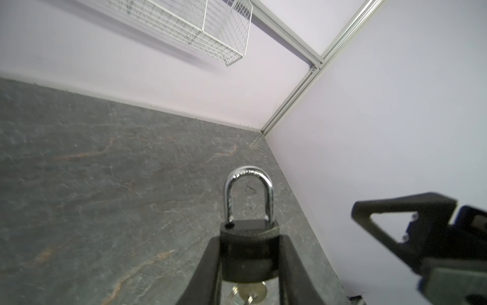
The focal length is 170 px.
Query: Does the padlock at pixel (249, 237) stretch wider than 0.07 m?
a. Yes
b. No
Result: b
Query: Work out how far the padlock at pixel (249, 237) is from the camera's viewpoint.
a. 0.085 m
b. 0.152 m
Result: a
